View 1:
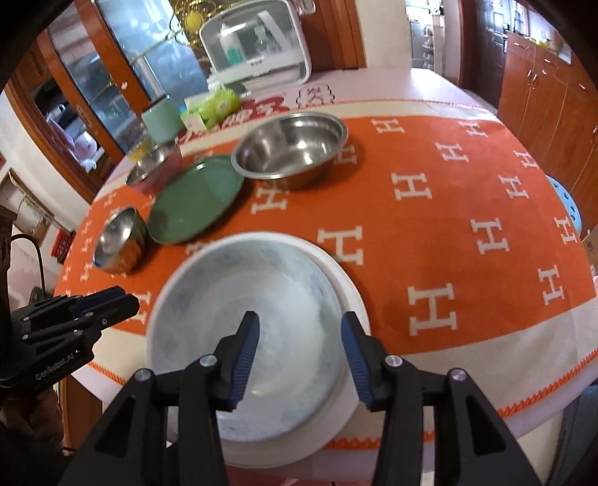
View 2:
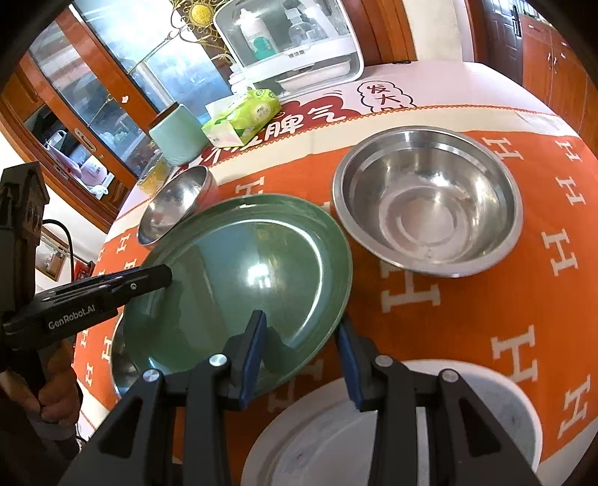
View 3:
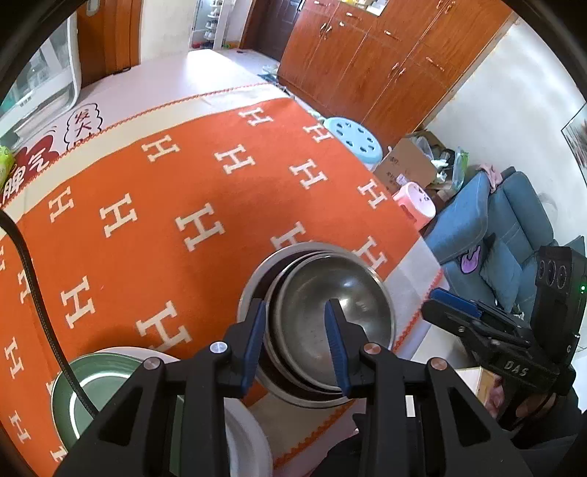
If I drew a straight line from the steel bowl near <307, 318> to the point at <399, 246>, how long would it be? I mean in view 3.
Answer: about 21.8 centimeters
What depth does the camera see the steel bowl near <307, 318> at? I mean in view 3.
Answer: about 17.5 centimeters
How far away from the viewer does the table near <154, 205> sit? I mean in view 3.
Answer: about 22.8 centimeters
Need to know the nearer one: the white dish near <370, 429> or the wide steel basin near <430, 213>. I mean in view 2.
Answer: the white dish
